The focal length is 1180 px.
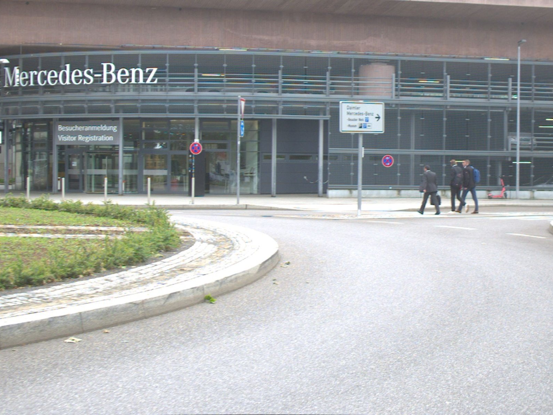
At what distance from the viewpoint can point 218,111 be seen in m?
62.3

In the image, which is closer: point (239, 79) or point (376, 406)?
point (376, 406)

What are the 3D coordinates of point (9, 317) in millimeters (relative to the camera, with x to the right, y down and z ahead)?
(-2316, 952, 10220)

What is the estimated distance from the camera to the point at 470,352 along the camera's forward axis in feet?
32.4

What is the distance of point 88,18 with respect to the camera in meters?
62.1

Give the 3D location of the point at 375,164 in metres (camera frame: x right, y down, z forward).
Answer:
(5.02, -2.19, 60.20)

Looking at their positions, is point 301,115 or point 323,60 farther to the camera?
point 323,60

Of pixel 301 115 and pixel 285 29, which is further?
pixel 285 29

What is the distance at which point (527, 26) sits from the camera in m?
67.7

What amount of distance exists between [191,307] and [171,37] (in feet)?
173

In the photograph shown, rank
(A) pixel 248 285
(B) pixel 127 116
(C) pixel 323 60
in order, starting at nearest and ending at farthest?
(A) pixel 248 285, (B) pixel 127 116, (C) pixel 323 60

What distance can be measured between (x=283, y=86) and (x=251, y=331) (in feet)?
200

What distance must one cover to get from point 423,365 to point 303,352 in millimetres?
1016

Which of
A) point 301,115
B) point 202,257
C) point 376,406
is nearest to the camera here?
point 376,406

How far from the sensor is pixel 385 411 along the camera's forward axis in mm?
7428

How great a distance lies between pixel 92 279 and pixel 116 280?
0.30 metres

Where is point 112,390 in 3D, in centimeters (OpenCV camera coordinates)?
(-109, 120, 785)

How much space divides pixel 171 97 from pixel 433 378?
5102 cm

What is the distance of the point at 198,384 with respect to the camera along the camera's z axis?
8.08 m

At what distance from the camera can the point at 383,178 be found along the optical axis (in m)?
60.3

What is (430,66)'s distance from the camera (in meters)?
71.0

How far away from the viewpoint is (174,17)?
63.1 metres

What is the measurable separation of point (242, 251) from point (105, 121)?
1747 inches
